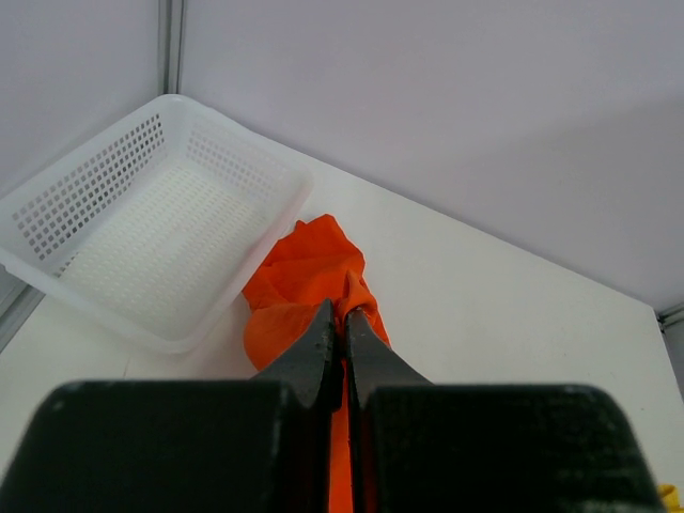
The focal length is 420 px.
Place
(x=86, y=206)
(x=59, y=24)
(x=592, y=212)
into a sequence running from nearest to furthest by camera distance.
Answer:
1. (x=59, y=24)
2. (x=86, y=206)
3. (x=592, y=212)

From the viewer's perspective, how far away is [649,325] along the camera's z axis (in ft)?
2.97

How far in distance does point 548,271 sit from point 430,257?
29.5cm

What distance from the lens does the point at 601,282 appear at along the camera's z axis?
929 mm

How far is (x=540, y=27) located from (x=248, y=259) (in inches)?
19.95

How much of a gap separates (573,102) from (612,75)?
5.9 cm

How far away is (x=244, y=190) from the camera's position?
705 millimetres

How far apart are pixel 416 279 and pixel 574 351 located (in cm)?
34.3

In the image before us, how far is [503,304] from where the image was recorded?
782 mm

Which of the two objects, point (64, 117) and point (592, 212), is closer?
point (64, 117)

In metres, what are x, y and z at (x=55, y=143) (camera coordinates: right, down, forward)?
(-0.358, -0.142, 0.540)

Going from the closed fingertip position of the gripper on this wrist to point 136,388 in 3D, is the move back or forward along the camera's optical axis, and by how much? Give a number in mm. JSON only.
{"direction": "back", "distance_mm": 113}

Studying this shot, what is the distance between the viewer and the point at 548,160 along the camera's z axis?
2.377 ft

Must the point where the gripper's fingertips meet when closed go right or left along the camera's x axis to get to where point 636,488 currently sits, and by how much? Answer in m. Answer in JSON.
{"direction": "right", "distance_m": 0.024}

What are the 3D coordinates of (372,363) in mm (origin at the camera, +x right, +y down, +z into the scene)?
(8, 23, 91)

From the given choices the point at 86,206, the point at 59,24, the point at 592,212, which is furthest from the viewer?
the point at 592,212

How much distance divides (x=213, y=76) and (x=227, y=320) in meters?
0.43

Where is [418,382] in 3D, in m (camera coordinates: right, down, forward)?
(0.016, 0.024, 0.080)

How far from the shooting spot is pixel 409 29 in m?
0.61

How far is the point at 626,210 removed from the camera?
2.522 feet

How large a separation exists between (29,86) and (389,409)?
0.57 m

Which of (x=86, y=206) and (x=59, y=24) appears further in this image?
(x=86, y=206)

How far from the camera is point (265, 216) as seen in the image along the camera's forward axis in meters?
0.71

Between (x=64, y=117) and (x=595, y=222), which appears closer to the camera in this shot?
(x=64, y=117)

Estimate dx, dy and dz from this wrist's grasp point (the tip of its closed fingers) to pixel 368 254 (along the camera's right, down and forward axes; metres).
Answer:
(0.056, -0.018, 0.584)

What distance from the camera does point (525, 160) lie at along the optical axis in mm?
735

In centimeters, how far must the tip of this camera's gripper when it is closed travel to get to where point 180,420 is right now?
11.6
